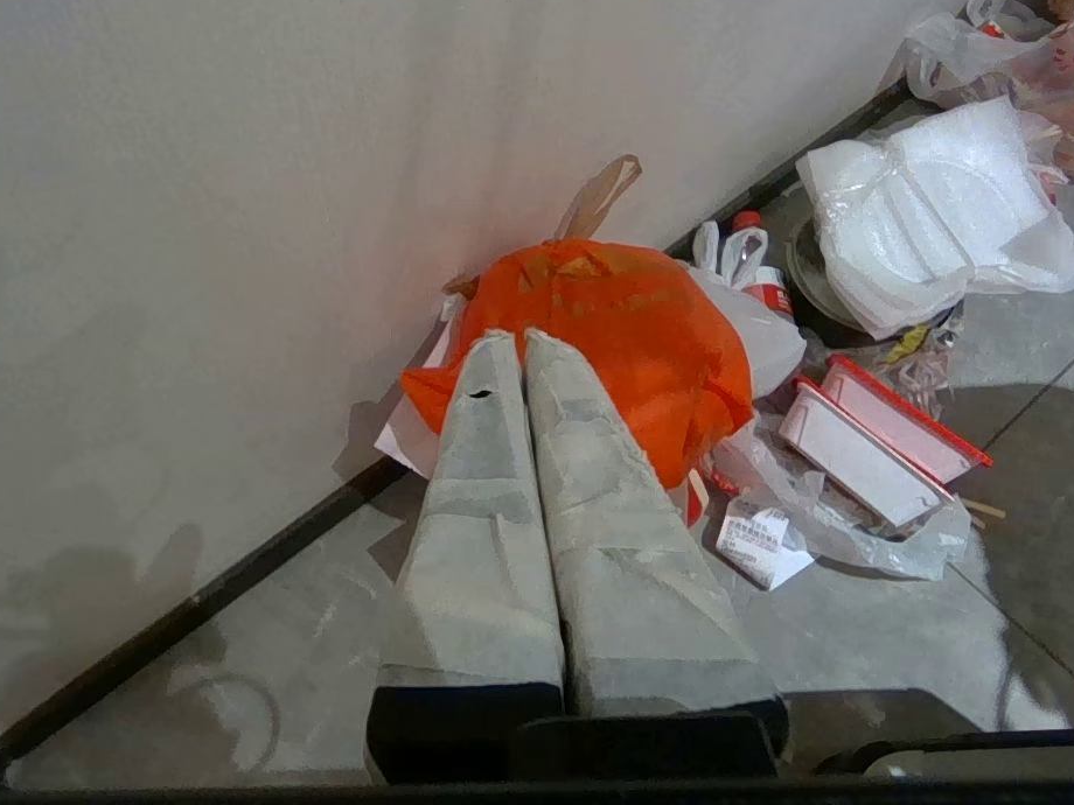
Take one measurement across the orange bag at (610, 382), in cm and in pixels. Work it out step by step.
Actual span ≈ 20.0 cm
Edge pixels: (503, 258), (686, 470)
Span in pixels = √((686 - 503)² + (470 - 258)²) = 280 px
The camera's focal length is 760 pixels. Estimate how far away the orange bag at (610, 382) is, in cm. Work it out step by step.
Depth = focal length · actual span / span in pixels = 760 · 20.0 / 280 = 54.3 cm
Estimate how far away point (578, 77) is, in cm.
50.8
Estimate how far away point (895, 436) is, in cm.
70.6
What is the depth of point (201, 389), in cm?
48.6
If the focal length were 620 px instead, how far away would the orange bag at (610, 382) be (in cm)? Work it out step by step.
Depth = focal length · actual span / span in pixels = 620 · 20.0 / 280 = 44.3 cm
